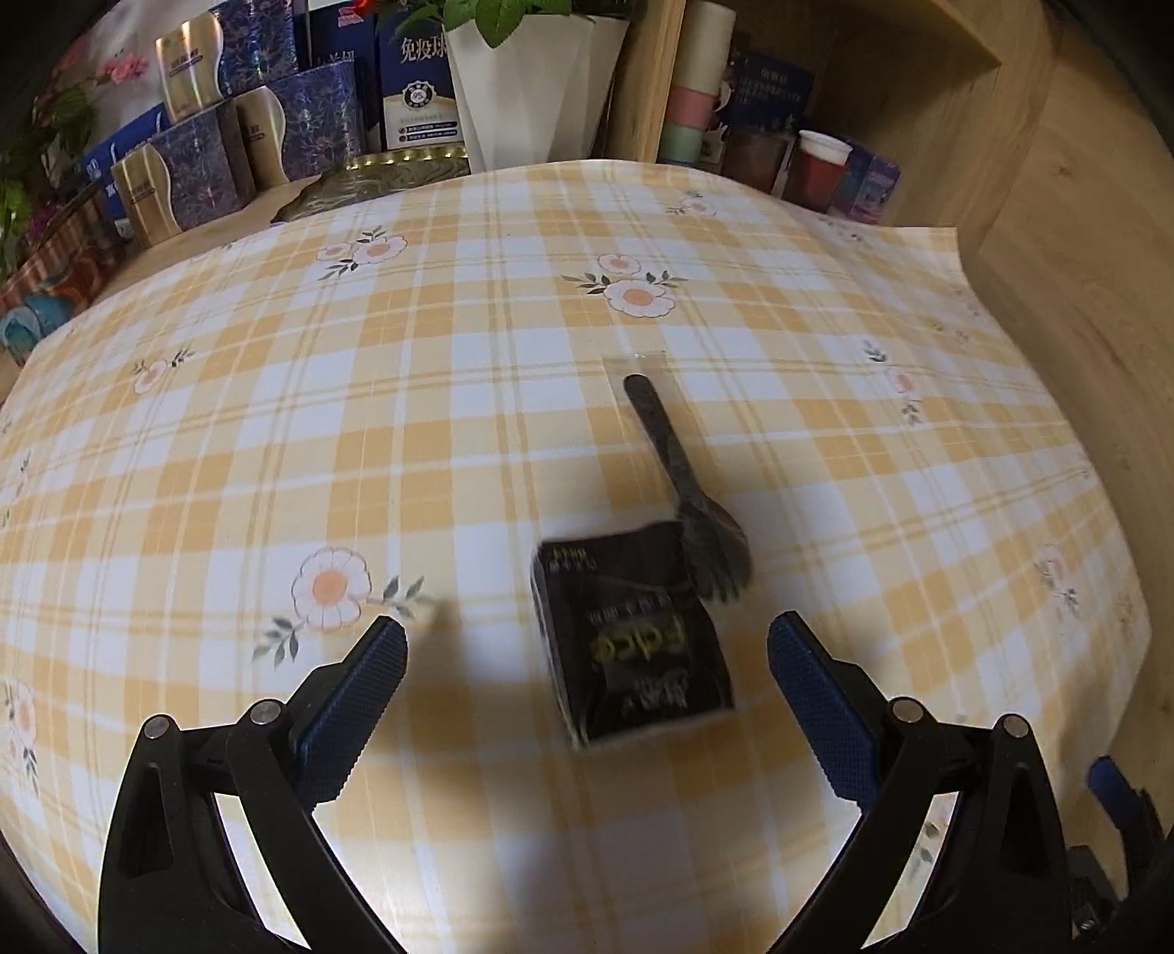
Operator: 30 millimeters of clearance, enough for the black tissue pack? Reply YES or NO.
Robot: NO
